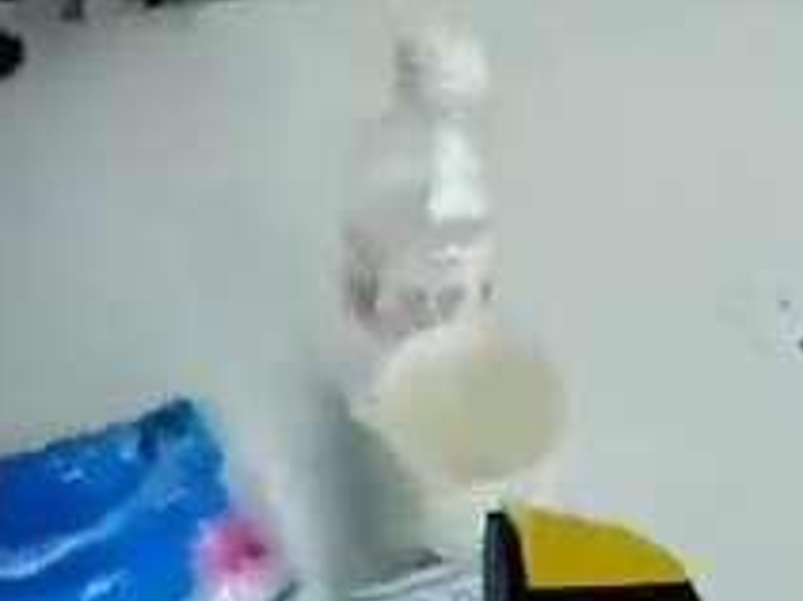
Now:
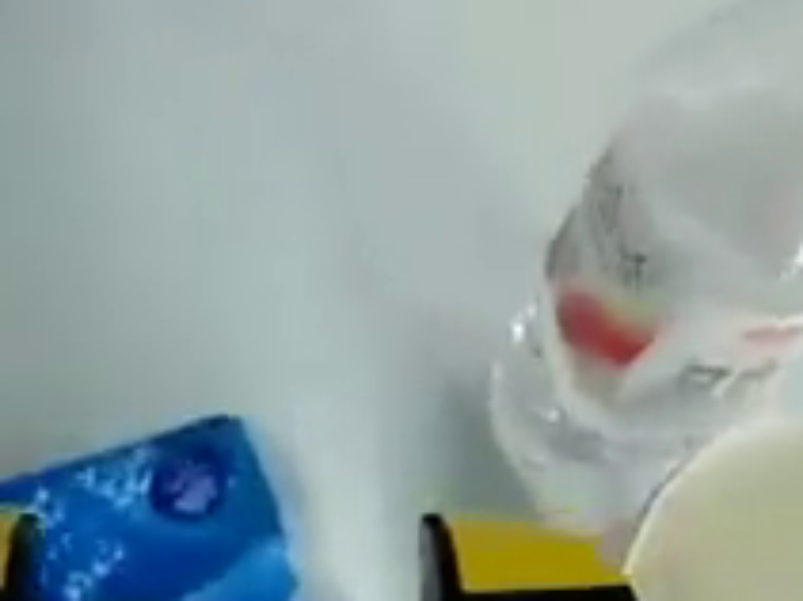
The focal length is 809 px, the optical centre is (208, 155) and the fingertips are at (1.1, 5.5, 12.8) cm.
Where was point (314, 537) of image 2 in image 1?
[238, 460]
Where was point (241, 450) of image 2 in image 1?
[191, 418]
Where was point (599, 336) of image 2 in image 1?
[363, 296]
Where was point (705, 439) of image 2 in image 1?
[412, 336]
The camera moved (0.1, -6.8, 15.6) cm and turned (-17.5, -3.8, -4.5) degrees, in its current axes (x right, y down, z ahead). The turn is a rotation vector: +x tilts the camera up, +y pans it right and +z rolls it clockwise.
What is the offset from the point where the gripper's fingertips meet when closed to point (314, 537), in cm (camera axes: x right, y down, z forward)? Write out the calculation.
Same point in image 1: (238, 460)
Lens distortion: noticeable, but triangulation still works here
Without the rotation = (238, 460) rotated by (17.5, 3.8, 4.5) degrees = (275, 204)
Disparity in y = 204 - 537 = -333 px
Pixels from centre = 204 - 155 = 49 px
Depth = (focal length × move down - pixels from centre × move ahead) / disparity = (809 × (-6.8) - 49 × 15.6) / (-333) = (-5501.2 - 764.4) / (-333) = -6265.6 / (-333) = 18.8 cm
Right of the camera ≈ 2.7 cm
Down from the camera ≈ 9.7 cm
From the fingertips = (right, down, depth) - fingertips = (2.7, 9.7, 18.8) - (1.1, 5.5, 12.8) = (1.6, 4.2, 6.0) cm
Would the fingertips close on that exact spot? no
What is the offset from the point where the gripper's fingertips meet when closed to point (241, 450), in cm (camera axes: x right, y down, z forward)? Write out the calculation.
Same point in image 1: (191, 418)
Lens distortion: small
Without the rotation = (191, 418) rotated by (17.5, 3.8, 4.5) degrees = (234, 162)
Disparity in y = 162 - 450 = -288 px
Pixels from centre = 162 - 155 = 7 px
Depth = (focal length × move down - pixels from centre × move ahead) / disparity = (809 × (-6.8) - 7 × 15.6) / (-288) = (-5501.2 - 109.2) / (-288) = -5610.4 / (-288) = 19.5 cm
Right of the camera ≈ 0.8 cm
Down from the camera ≈ 7.5 cm
From the fingertips = (right, down, depth) - fingertips = (0.8, 7.5, 19.5) - (1.1, 5.5, 12.8) = (-0.3, 2.0, 6.7) cm
Would the fingertips close on that exact spot? no
